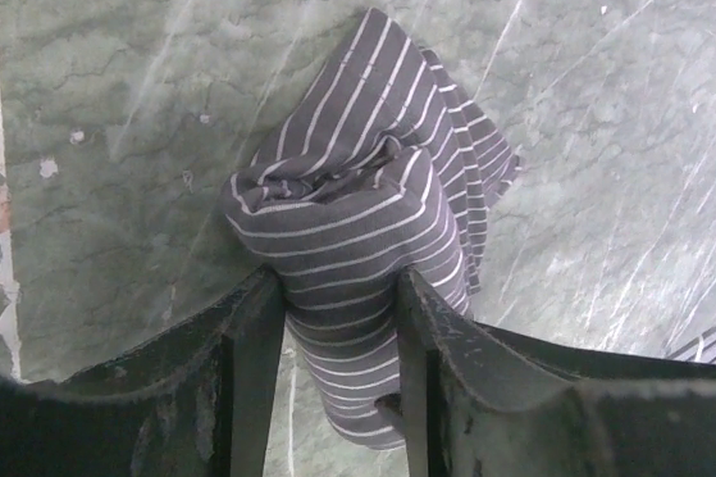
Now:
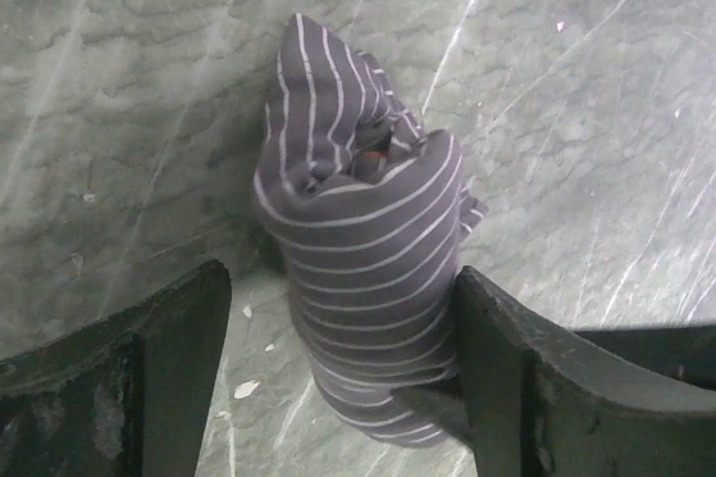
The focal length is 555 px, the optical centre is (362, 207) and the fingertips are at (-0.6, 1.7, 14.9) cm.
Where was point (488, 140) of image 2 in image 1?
[536, 111]
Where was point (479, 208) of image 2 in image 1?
[526, 174]
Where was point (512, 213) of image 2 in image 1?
[550, 186]
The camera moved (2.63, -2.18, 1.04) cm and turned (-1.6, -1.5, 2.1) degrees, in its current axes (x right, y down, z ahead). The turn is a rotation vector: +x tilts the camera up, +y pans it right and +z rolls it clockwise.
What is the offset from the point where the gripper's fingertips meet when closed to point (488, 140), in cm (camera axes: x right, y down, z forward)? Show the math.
Match in image 1: (536, 111)
Lens distortion: small
Without the rotation = (536, 111) rotated by (1.6, 1.5, -2.1) degrees = (549, 87)
Shift in x = 549 - 488 = 61 px
Pixels from centre = 549 - 362 = 187 px
Depth = (focal length * move right - pixels from centre * move ahead) / shift = (555 * 2.63 - 187 * 1.04) / 61 = (1459.65 - 194.48) / 61 = 1265.17 / 61 = 20.7 cm
Right of the camera = (x - centre x) * depth / focal length = (488 - 362) * 20.7 / 555 = 4.7 cm
Down from the camera = (y - centre y) * depth / focal length = (140 - 207) * 20.7 / 555 = -2.5 cm
From the fingertips = (right, down, depth) - fingertips = (4.7, -2.5, 20.7) - (-0.6, 1.7, 14.9) = (5.3, -4.2, 5.8) cm
Would closing now pinch that exact spot? no
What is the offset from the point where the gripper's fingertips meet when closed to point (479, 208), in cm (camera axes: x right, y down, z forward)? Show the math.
Match in image 1: (526, 174)
Lens distortion: small
Without the rotation = (526, 174) rotated by (1.6, 1.5, -2.1) degrees = (541, 152)
Shift in x = 541 - 479 = 62 px
Pixels from centre = 541 - 362 = 179 px
Depth = (focal length * move right - pixels from centre * move ahead) / shift = (555 * 2.63 - 179 * 1.04) / 62 = (1459.65 - 186.16) / 62 = 1273.49 / 62 = 20.5 cm
Right of the camera = (x - centre x) * depth / focal length = (479 - 362) * 20.5 / 555 = 4.3 cm
Down from the camera = (y - centre y) * depth / focal length = (208 - 207) * 20.5 / 555 = 0.0 cm
From the fingertips = (right, down, depth) - fingertips = (4.3, 0.0, 20.5) - (-0.6, 1.7, 14.9) = (4.9, -1.7, 5.6) cm
Would closing now pinch that exact spot? no
